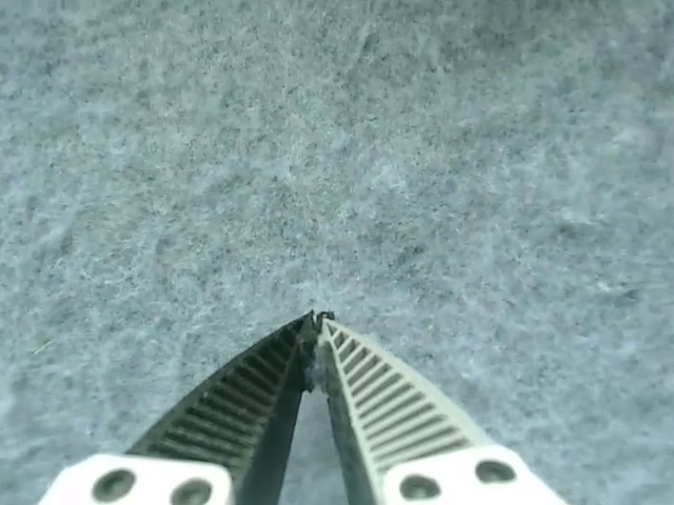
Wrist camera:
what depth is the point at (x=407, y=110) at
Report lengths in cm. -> The depth is 14.0 cm.
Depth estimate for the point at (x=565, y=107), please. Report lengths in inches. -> It's about 5.3 in away.
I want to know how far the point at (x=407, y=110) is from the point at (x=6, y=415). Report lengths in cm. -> Close to 15.0 cm.
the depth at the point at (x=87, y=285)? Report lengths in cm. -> 14.6 cm or so.
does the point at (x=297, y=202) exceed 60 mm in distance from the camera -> Yes
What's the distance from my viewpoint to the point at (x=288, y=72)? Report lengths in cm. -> Roughly 14.6 cm from the viewpoint.
